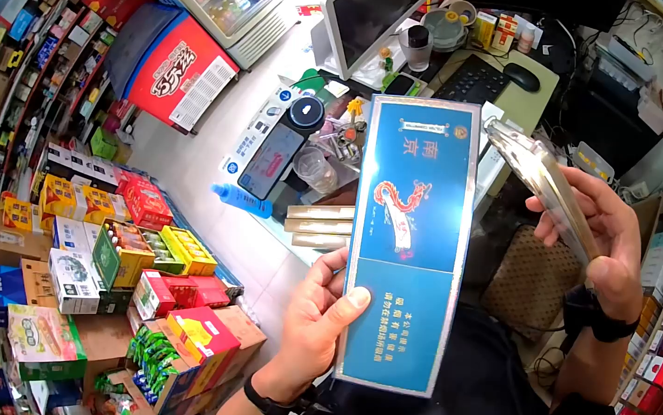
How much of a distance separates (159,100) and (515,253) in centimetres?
227.5

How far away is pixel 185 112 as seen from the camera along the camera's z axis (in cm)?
191.3

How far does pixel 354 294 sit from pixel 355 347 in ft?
0.18

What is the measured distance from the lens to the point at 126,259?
1.04 meters

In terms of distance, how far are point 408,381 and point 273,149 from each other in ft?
1.59

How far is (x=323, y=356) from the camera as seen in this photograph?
23.0 cm

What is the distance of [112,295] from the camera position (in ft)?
3.20

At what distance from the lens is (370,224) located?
0.805 ft

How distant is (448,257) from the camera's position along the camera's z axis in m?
0.22

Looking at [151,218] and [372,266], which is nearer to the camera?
[372,266]

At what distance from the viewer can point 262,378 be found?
0.867 ft

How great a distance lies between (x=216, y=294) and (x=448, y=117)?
1.55m

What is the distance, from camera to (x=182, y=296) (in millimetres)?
1245

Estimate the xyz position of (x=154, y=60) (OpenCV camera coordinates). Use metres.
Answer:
(-1.148, -0.928, 1.376)

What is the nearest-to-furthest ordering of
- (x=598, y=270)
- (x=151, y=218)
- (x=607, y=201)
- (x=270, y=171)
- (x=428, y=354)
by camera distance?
(x=598, y=270)
(x=607, y=201)
(x=428, y=354)
(x=270, y=171)
(x=151, y=218)

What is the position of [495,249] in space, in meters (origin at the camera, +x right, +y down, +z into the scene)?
(0.963, 0.244, 1.477)

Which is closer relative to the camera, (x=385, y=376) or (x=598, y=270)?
(x=598, y=270)

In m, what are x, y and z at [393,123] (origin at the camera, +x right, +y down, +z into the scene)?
(0.054, -0.076, 0.244)

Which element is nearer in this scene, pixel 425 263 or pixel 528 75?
pixel 425 263

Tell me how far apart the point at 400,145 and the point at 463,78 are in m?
0.55

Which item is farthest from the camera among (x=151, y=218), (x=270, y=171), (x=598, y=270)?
(x=151, y=218)

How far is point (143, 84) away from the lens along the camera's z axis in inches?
56.16

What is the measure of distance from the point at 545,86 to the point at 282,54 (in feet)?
6.65
